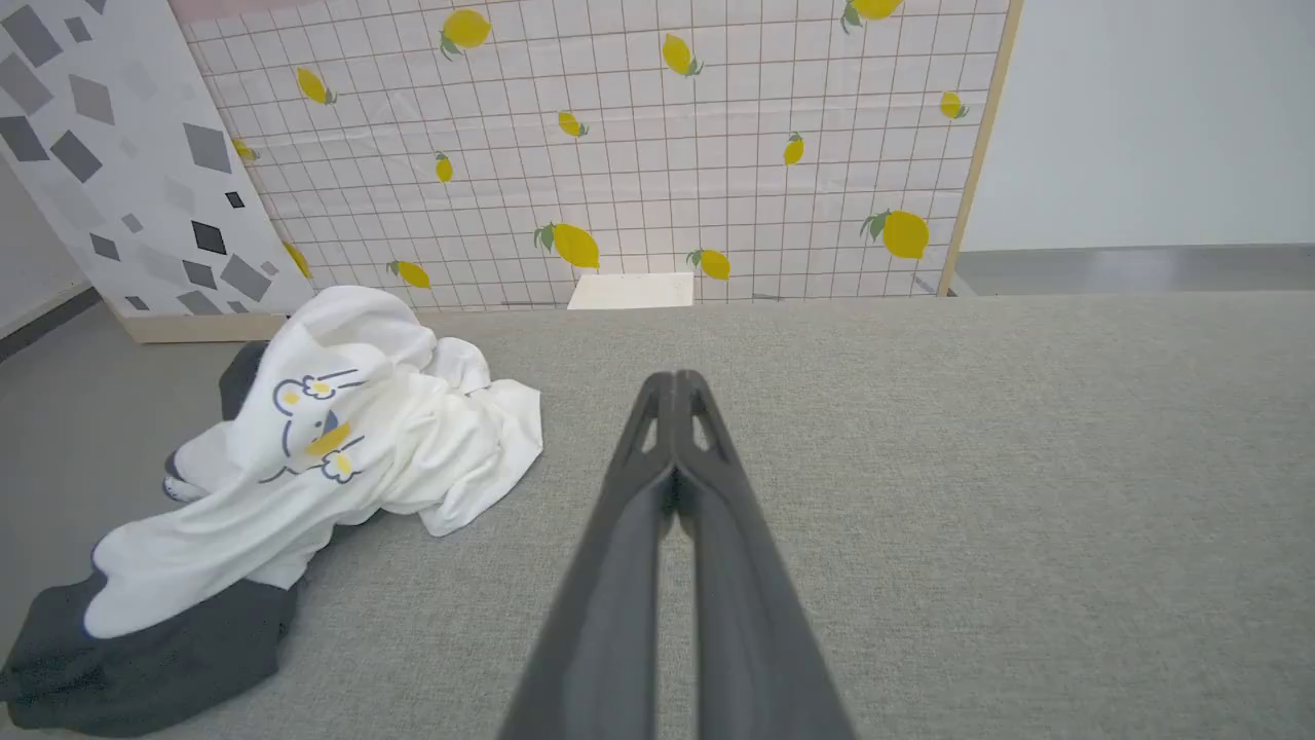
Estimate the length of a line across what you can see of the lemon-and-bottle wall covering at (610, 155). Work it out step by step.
Actual span ≈ 124.9 cm
Edges: (241, 155), (972, 155)
Apparent span = 972 − 241 = 731 px
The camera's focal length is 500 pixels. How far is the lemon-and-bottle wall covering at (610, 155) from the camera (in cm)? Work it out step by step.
Distance = focal length × actual span ÷ apparent span = 500 × 124.9 ÷ 731 = 85.4 cm
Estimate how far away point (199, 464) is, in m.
0.211
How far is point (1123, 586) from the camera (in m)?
0.202
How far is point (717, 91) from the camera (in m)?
0.769
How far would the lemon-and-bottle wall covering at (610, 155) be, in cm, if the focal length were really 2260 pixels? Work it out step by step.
Distance = focal length × actual span ÷ apparent span = 2260 × 124.9 ÷ 731 = 386.1 cm
